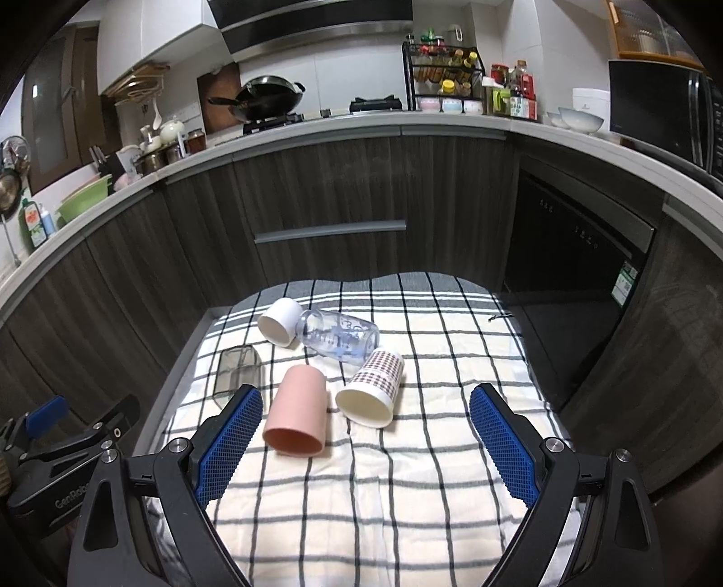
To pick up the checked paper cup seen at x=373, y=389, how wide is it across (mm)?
61 mm

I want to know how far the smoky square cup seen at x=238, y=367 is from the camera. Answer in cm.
43 cm

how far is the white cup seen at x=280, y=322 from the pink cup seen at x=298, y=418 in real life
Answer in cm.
19 cm

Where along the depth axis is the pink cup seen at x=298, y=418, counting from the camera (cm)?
28 cm

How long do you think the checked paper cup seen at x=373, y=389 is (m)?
0.10 m

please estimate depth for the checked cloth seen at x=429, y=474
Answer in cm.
28 cm

